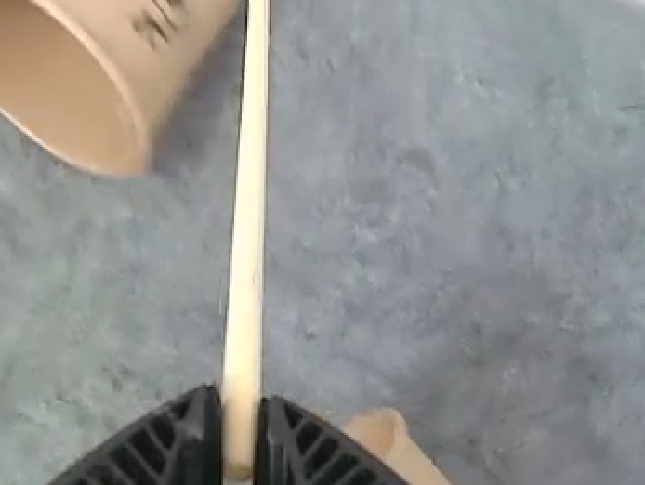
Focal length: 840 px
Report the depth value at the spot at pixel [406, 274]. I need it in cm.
29.6 cm

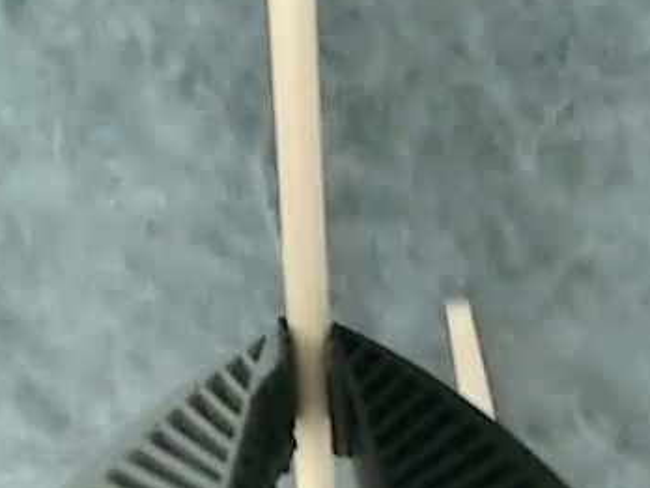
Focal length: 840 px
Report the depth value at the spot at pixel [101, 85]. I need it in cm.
14.4 cm

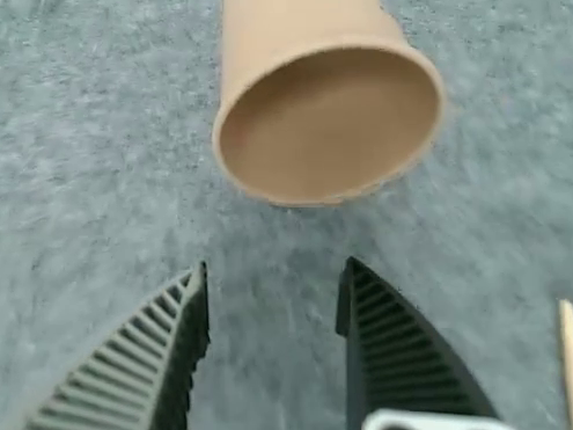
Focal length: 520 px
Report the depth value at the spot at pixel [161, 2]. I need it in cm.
22.2 cm

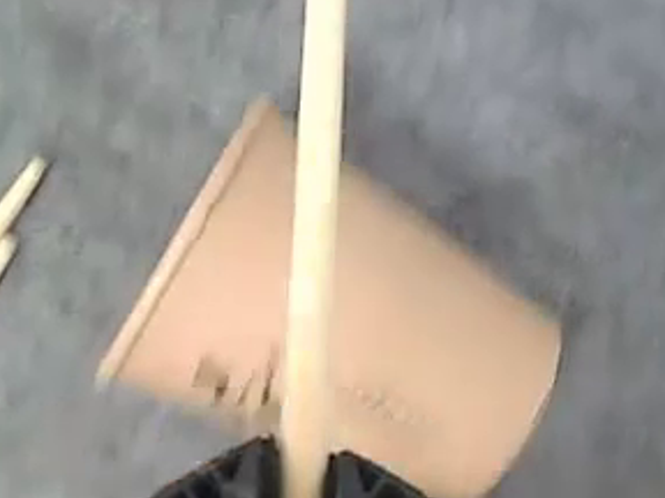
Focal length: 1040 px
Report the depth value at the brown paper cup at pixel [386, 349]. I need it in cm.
21.4 cm

